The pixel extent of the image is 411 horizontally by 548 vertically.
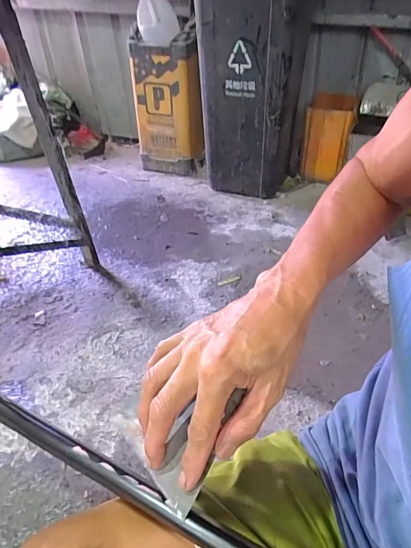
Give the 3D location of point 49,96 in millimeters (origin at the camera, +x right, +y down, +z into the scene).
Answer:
(-877, -1002, 2338)

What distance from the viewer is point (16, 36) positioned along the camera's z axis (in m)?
1.05

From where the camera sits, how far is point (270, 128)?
1631 millimetres

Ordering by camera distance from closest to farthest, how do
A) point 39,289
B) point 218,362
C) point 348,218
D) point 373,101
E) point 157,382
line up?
point 218,362
point 157,382
point 348,218
point 39,289
point 373,101

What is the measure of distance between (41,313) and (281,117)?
4.024 ft

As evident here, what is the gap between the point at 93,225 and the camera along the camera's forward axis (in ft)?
5.43

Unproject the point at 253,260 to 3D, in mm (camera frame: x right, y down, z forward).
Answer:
(178, -44, 1404)

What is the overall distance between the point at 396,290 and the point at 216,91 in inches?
60.23

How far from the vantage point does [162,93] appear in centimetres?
185.2

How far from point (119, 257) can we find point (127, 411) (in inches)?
45.89

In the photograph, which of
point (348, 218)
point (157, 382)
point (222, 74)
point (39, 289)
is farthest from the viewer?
point (222, 74)

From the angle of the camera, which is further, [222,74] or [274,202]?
[274,202]

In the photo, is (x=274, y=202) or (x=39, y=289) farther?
(x=274, y=202)

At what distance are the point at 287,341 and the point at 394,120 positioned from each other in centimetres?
21.1

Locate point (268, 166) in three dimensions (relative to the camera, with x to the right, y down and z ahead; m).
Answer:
(0.284, -0.463, 1.718)

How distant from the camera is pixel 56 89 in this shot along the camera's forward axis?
93.74 inches

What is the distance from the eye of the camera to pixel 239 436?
0.26 metres

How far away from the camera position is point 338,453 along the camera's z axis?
0.42 metres

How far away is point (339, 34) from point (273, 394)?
2013mm

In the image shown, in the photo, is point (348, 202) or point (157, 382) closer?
point (157, 382)

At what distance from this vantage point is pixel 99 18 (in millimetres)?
2120

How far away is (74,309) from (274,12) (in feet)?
4.06

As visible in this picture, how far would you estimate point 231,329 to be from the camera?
0.884ft
